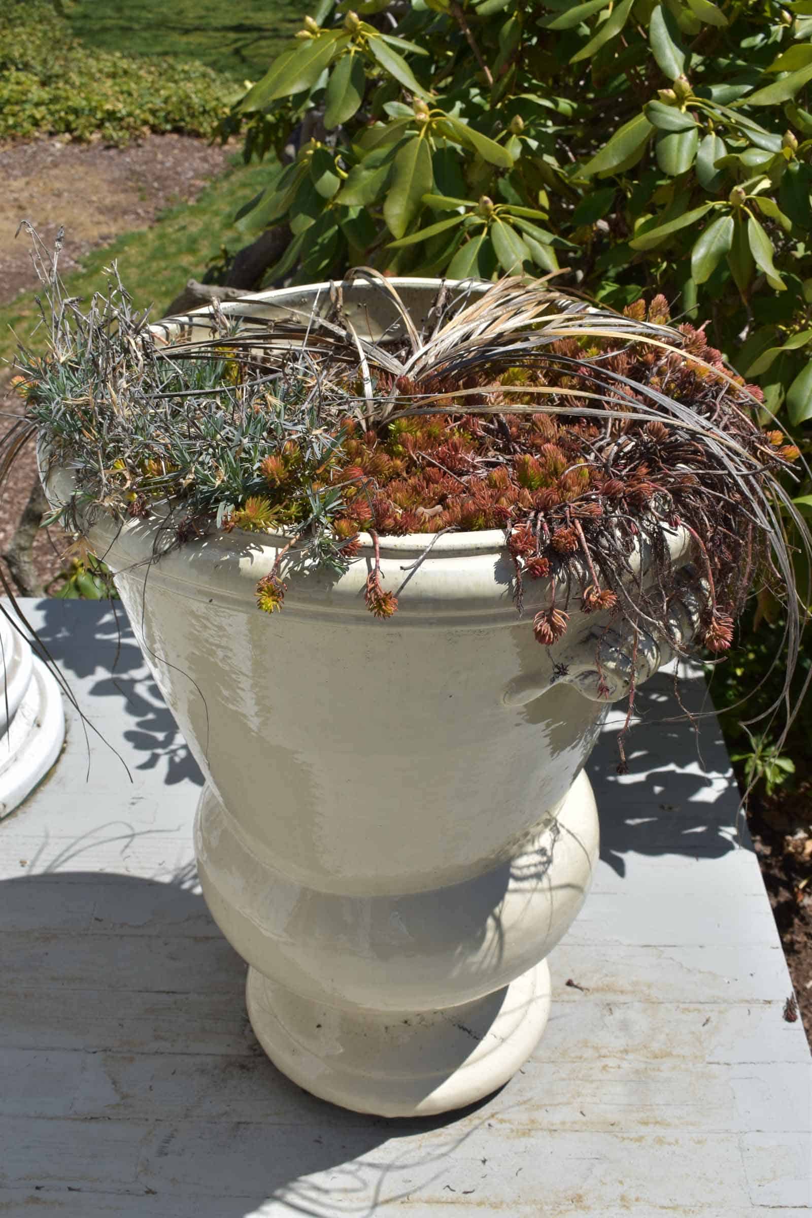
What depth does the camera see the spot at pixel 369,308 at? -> approx. 54.8 inches
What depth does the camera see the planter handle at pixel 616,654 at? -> approx. 44.5 inches
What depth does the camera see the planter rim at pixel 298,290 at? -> approx. 53.4 inches
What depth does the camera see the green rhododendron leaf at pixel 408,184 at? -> approx. 58.9 inches
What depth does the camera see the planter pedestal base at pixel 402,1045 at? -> approx. 55.2 inches
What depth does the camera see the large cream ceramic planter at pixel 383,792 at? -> approx. 46.3 inches
